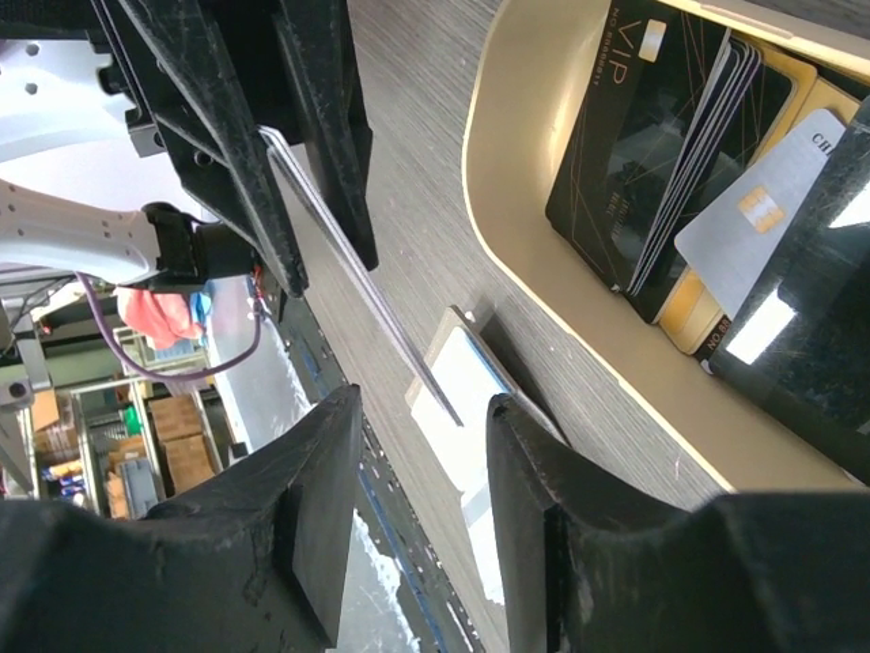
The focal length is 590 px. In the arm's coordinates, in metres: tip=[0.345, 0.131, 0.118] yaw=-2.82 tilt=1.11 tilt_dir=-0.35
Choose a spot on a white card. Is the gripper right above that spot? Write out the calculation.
White card: at (726, 244)
Spot straight below the gripper: (617, 355)
Error right in the image ≈ 0.021 m
Error up in the image ≈ 0.036 m
Image right, in the arm's axes = (cos(yaw), sin(yaw)) = (cos(-2.82), sin(-2.82)) = (-0.949, -0.316)
Image up, in the arm's axes = (-sin(yaw), cos(yaw)) = (0.316, -0.949)
Move = error right × image right + error up × image up = 0.021 × (-0.949, -0.316) + 0.036 × (0.316, -0.949) = (-0.009, -0.041) m
Goal = tip + move = (0.345, 0.131) + (-0.009, -0.041) = (0.336, 0.090) m
Distance to move = √((-0.009)² + (-0.041)²) = 0.042 m
Lined up (within 0.02 m)? 0.042 ≥ 0.02, so no
